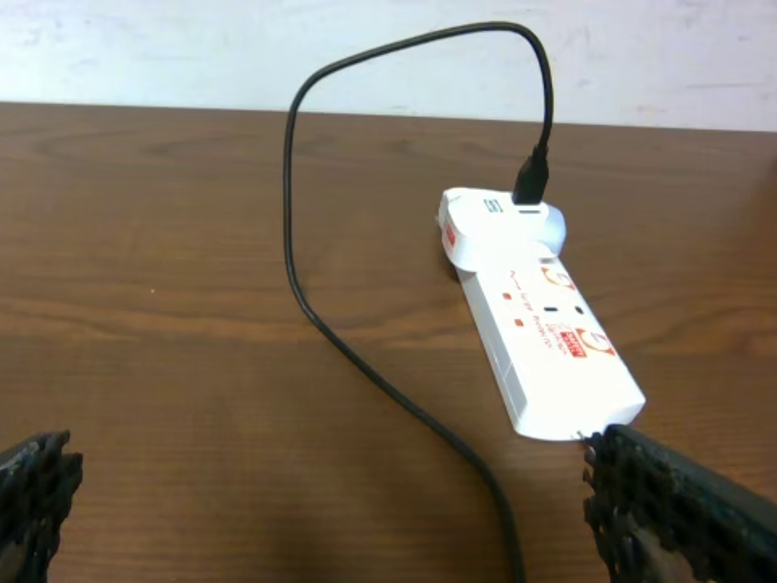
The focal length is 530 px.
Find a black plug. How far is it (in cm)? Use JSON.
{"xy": [530, 185], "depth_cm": 30.7}
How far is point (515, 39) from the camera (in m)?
0.52
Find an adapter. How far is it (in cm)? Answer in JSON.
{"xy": [570, 391], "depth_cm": 23.8}
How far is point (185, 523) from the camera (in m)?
0.21
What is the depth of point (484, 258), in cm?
30.6
